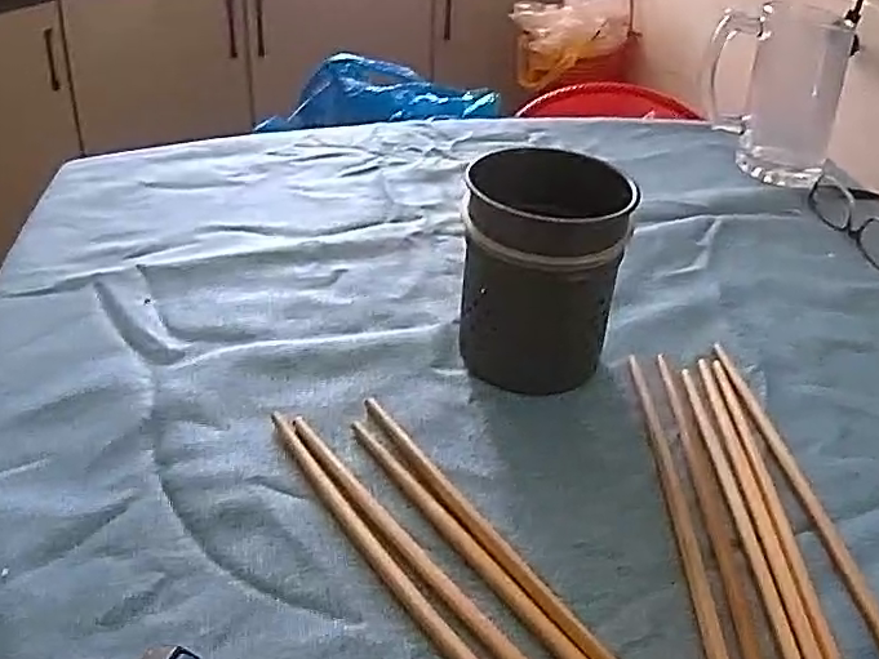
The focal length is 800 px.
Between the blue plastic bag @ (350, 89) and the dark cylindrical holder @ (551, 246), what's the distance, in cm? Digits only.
76.4

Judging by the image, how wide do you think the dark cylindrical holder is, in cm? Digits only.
7.0

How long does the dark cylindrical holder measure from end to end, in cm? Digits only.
12.5

